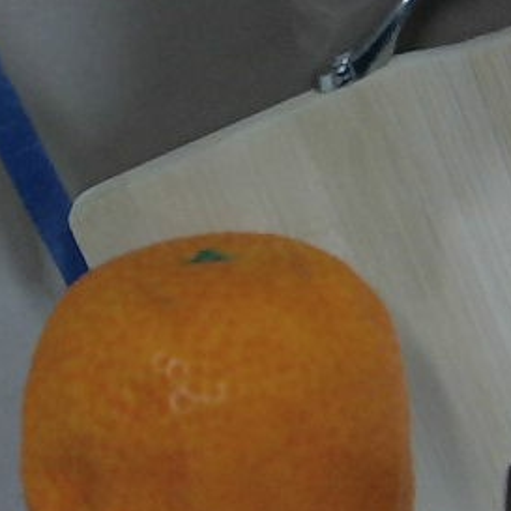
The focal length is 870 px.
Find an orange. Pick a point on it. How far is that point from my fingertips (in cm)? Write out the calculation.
Where the fingertips would meet: at (233, 488), depth ~ 16.0 cm
Orange: at (218, 459), depth ~ 12.9 cm
Forward = object depth - fingertip depth = 12.9 - 16.0 = -3.1 cm
Right of the fingertips ~ -0.5 cm
Down from the fingertips ~ -1.6 cm
Straight-line distance = sqrt(forward**2 + right**2 + down**2) = sqrt((-3.1)**2 + (-0.5)**2 + (-1.6)**2) = 3.5 cm
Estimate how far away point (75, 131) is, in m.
0.20
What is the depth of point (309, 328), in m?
0.14
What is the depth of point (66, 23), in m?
0.20
